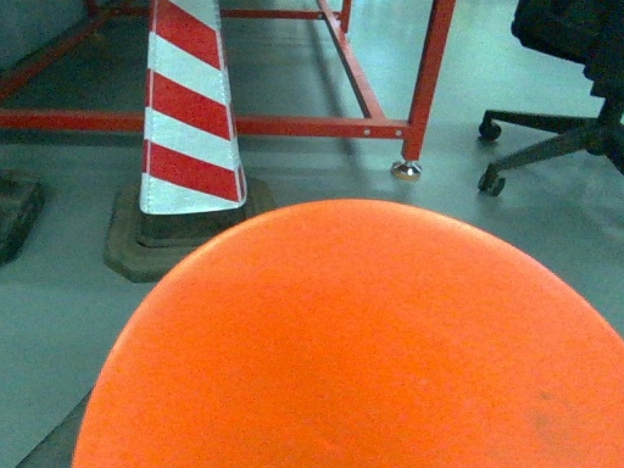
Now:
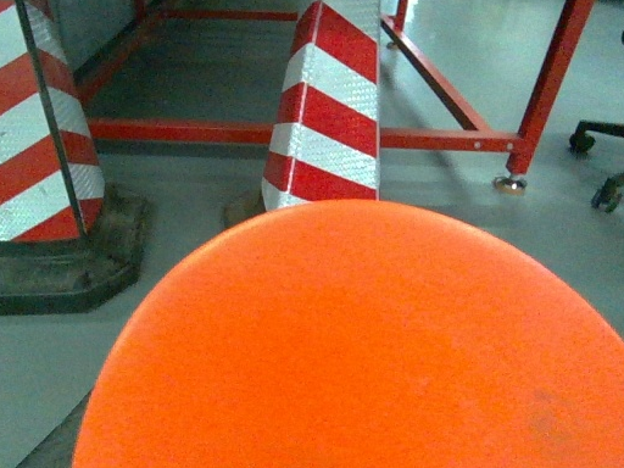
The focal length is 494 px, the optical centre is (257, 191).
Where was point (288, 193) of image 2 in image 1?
[148, 174]
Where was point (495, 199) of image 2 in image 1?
[390, 184]
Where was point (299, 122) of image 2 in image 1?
[150, 106]
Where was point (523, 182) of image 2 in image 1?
[418, 168]
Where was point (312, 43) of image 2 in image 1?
[153, 31]
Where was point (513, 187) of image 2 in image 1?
[409, 173]
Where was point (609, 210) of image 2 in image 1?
[495, 193]
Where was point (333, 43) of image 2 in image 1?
[173, 31]
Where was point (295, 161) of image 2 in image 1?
[151, 144]
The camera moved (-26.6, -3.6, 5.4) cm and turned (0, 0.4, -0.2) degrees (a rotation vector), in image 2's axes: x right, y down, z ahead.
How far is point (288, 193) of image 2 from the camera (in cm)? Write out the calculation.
Match in image 1: (148, 174)
Lens distortion: small
With the camera's turn undone = (148, 174) rotated by (0, -0.4, 0.2) degrees = (144, 174)
Parallax in x = 144 - 288 = -144 px
Pixels from centre = 144 - 257 = -113 px
Depth = (focal length * move right - pixels from centre * move ahead) / parallax = (494 * (-26.6) - (-113) * 5.4) / (-144) = (-13140.4 - (-610.2)) / (-144) = -12530.2 / (-144) = 87.0 cm
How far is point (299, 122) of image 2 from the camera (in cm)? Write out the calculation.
Match in image 1: (150, 106)
Lens distortion: small
With the camera's turn undone = (150, 106) rotated by (0, -0.4, 0.2) degrees = (147, 105)
Parallax in x = 147 - 299 = -152 px
Pixels from centre = 147 - 257 = -110 px
Depth = (focal length * move right - pixels from centre * move ahead) / parallax = (494 * (-26.6) - (-110) * 5.4) / (-152) = (-13140.4 - (-594)) / (-152) = -12546.4 / (-152) = 82.5 cm
